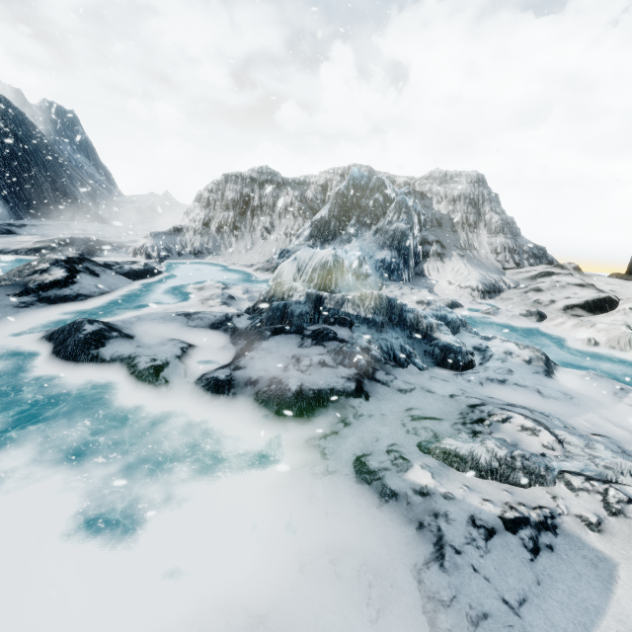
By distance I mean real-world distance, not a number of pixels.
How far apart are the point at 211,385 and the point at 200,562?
7.79 feet

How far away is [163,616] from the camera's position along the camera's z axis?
7.66 ft

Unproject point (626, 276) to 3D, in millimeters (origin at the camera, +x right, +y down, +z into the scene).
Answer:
(13468, -1734, 13703)

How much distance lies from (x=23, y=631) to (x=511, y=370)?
695cm

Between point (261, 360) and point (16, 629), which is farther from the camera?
point (261, 360)

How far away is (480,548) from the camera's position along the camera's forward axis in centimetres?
261

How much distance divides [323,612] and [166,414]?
3.16 m

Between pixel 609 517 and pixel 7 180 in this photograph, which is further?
pixel 7 180

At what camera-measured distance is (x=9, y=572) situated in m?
2.56

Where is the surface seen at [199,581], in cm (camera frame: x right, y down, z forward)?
(-94, 215, 257)

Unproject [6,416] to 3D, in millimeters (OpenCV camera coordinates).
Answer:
(-4263, 1380, 4352)

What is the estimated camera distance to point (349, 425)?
13.6 feet

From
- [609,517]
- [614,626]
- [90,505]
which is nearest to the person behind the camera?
[614,626]

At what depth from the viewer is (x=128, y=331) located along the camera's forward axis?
21.6ft

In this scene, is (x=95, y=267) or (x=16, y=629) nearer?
(x=16, y=629)

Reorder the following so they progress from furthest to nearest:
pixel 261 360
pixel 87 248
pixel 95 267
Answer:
pixel 87 248 → pixel 95 267 → pixel 261 360

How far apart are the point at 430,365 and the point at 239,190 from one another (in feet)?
54.4

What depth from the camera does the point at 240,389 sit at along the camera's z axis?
4.75 meters

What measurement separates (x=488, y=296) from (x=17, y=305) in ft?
47.4

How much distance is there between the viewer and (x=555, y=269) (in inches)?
556

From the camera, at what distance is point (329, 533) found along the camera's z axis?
9.41ft

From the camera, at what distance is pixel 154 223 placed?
32094 millimetres

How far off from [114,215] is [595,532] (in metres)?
41.0
